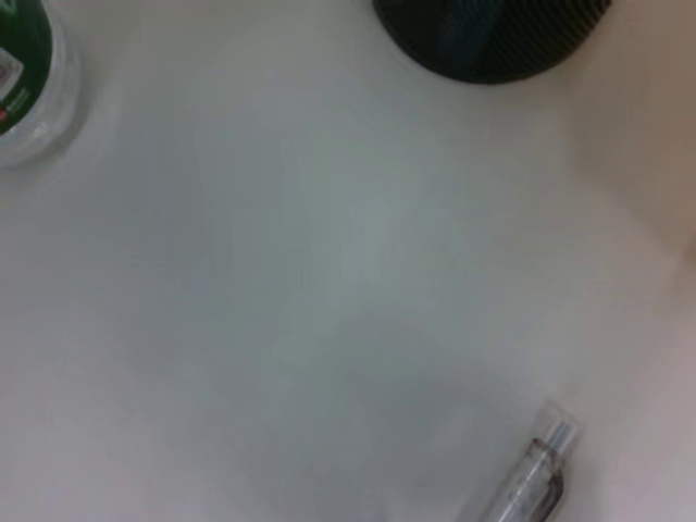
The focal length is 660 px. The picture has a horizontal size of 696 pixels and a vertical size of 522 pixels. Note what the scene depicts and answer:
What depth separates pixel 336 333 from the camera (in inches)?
8.06

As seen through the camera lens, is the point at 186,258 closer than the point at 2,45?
No

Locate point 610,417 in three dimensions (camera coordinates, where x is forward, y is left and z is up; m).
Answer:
(0.201, -0.077, -0.047)

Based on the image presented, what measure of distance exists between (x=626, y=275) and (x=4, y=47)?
7.32 inches

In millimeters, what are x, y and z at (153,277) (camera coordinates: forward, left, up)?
(208, 63, -5)

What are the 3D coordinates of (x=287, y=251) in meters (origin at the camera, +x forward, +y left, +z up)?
(0.208, 0.021, 0.003)

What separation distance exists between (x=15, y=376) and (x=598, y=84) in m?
0.205

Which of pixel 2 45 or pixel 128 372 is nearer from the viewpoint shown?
pixel 2 45

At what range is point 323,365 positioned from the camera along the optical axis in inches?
8.02

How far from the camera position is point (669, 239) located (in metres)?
0.207

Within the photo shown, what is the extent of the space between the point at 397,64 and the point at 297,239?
6.6cm

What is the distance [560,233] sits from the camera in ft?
0.681

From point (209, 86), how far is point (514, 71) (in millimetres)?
97

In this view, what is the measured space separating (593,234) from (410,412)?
0.262 feet

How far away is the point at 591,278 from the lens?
0.206 m

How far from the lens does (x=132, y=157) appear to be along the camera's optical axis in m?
0.212

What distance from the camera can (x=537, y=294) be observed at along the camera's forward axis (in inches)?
8.09

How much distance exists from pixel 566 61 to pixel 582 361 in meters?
0.096

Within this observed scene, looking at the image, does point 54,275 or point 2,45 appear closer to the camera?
point 2,45

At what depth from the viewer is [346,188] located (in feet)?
0.690

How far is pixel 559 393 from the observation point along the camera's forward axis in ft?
0.661
